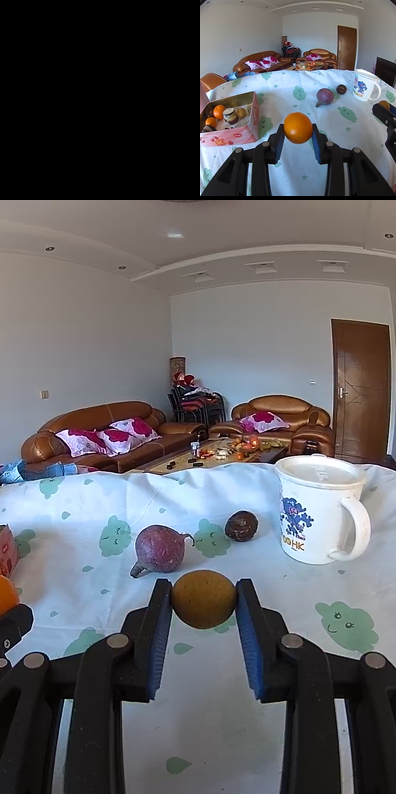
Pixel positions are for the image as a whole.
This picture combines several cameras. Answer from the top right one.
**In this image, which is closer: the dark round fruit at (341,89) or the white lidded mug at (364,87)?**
white lidded mug

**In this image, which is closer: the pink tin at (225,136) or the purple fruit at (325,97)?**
pink tin

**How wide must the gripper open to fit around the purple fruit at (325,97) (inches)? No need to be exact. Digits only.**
2

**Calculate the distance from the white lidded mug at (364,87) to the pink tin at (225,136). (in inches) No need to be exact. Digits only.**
16

